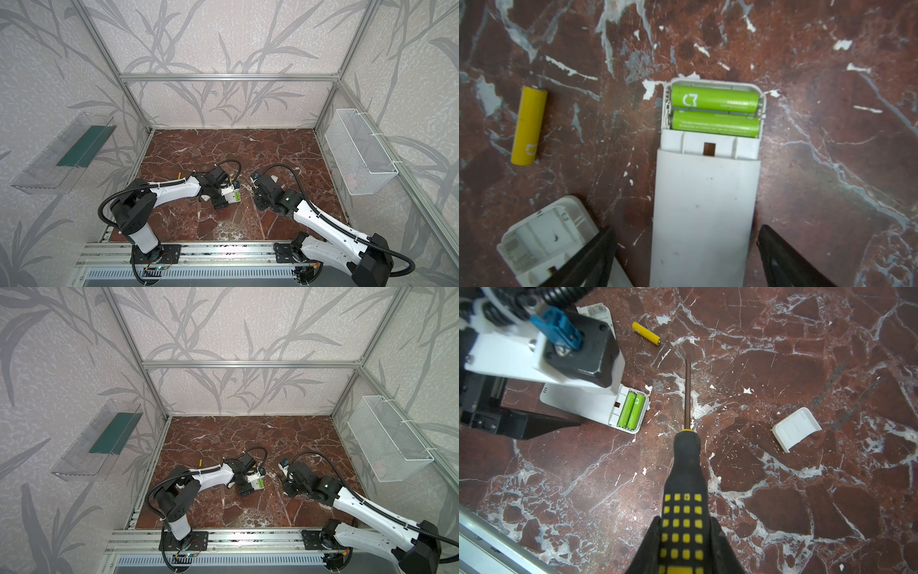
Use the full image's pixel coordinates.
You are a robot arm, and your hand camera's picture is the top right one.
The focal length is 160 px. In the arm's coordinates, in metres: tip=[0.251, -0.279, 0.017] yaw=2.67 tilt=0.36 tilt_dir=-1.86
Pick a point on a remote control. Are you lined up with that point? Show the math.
Remote control: at (704, 211)
Where the gripper would land: (686, 236)
Offset right in the picture ~ 0.009 m
Offset up in the picture ~ 0.019 m
Picture right, in the arm's axes = (cos(yaw), sin(yaw)) = (cos(2.67), sin(2.67)) = (-0.891, 0.454)
Picture up, in the arm's axes = (-sin(yaw), cos(yaw)) = (-0.454, -0.891)
Move = offset right * picture right + offset up * picture up = 0.009 * (-0.891, 0.454) + 0.019 * (-0.454, -0.891) = (-0.017, -0.013) m
New position = tip + move = (0.251, -0.279) + (-0.017, -0.013) = (0.234, -0.292) m
Length of the move = sqrt((-0.017)**2 + (-0.013)**2) = 0.021 m
Lined up (within 0.02 m)? 0.021 >= 0.02, so no
